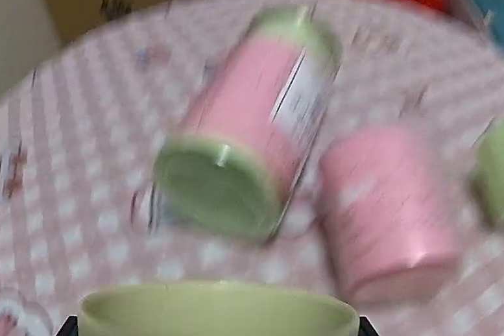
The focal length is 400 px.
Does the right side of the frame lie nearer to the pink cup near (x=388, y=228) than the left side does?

Yes

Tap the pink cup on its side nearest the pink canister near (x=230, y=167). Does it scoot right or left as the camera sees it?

Right

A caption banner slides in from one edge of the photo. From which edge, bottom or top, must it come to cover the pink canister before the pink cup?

Top

